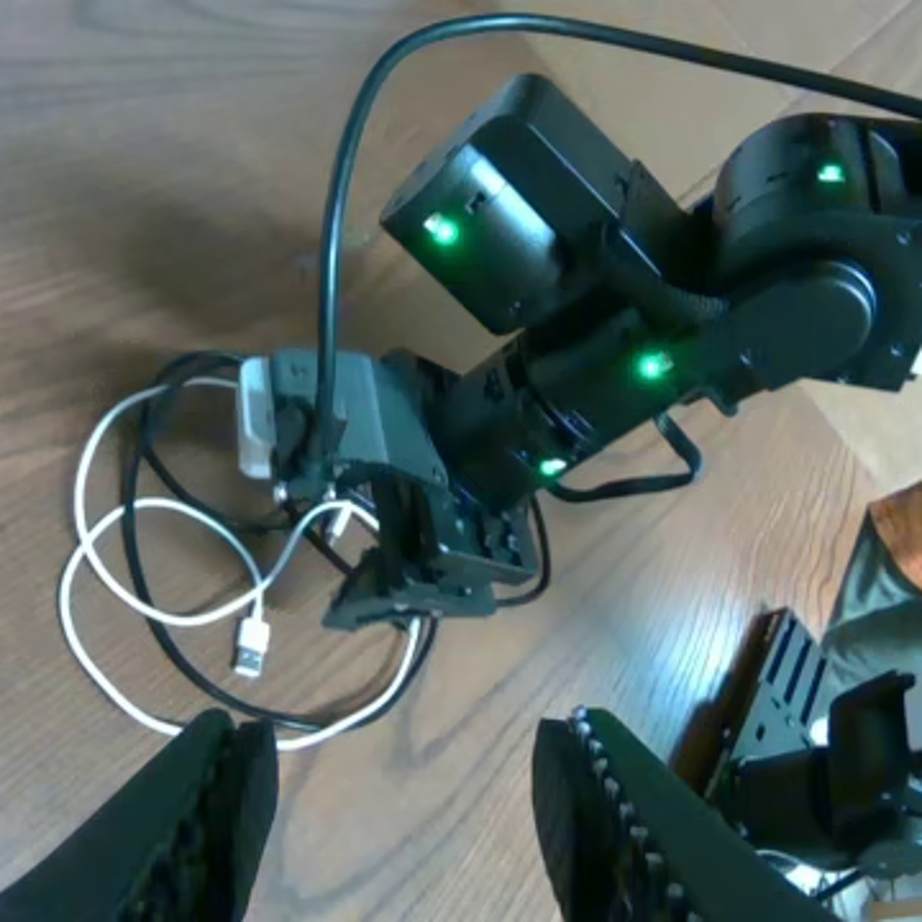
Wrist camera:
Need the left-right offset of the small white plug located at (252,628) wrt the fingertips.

0.077m to the left

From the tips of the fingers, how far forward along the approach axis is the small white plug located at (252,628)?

0.262m

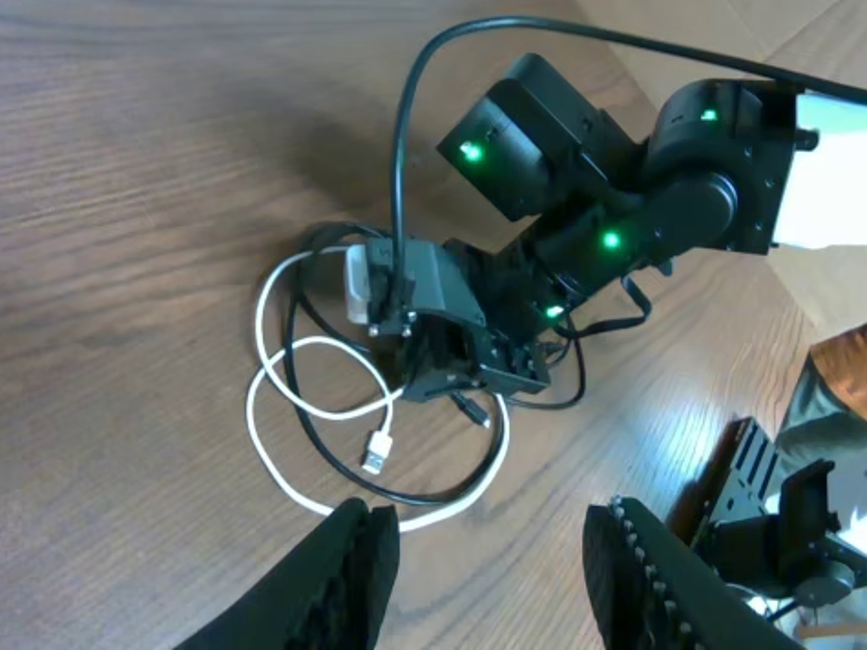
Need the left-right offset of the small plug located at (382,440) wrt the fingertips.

0.076m to the left

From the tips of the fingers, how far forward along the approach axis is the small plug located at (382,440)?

0.260m

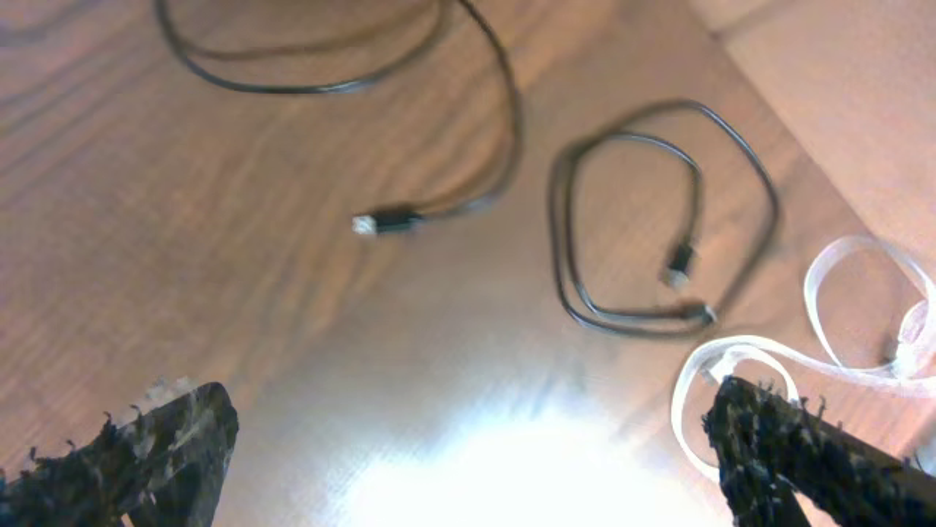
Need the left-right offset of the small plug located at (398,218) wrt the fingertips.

0.048m to the left

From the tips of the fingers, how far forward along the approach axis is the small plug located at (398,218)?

0.251m

